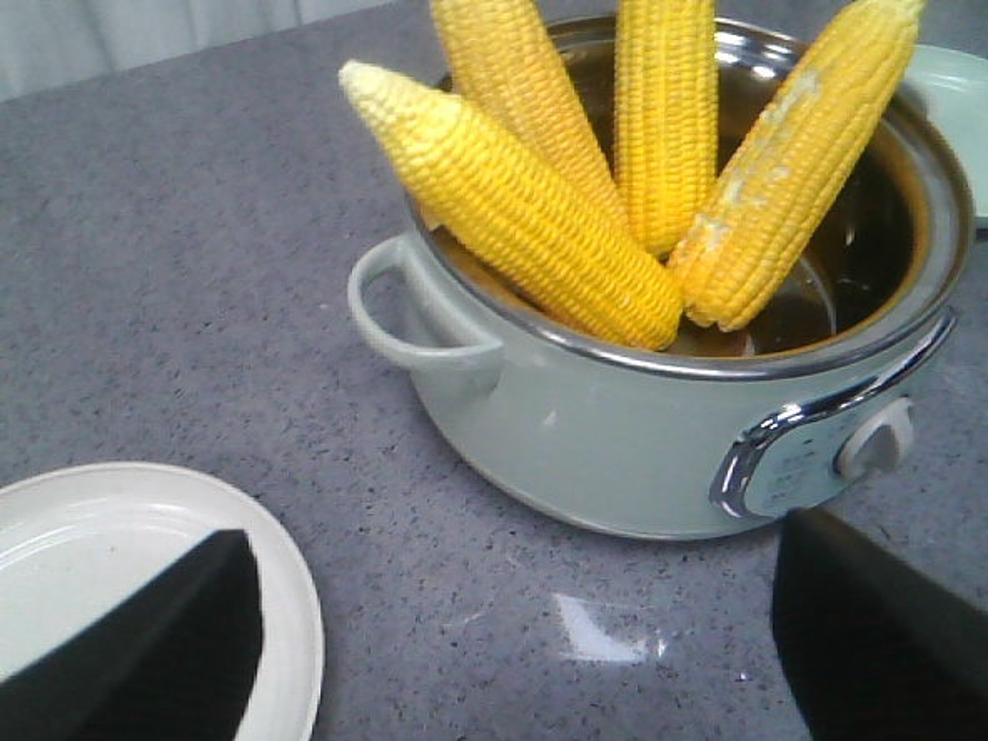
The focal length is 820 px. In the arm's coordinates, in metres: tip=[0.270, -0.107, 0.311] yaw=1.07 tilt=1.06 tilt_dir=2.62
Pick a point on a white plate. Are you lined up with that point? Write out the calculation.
White plate: at (90, 533)
Spot straight below the gripper: below the picture
Gap right in the picture ~ -0.177 m
Gap up in the picture ~ 0.123 m
Picture right, in the arm's axes = (cos(yaw), sin(yaw)) = (cos(1.07), sin(1.07)) = (0.480, 0.877)
Picture up, in the arm's axes = (-sin(yaw), cos(yaw)) = (-0.877, 0.480)
Move = gap right * picture right + gap up * picture up = -0.177 * (0.480, 0.877) + 0.123 * (-0.877, 0.480) = (-0.193, -0.096) m
Goal = tip + move = (0.270, -0.107) + (-0.193, -0.096) = (0.077, -0.203) m
Distance to move = sqrt((-0.193)**2 + (-0.096)**2) = 0.216 m
Lined up (within 0.02 m)? 0.216 >= 0.02, so no
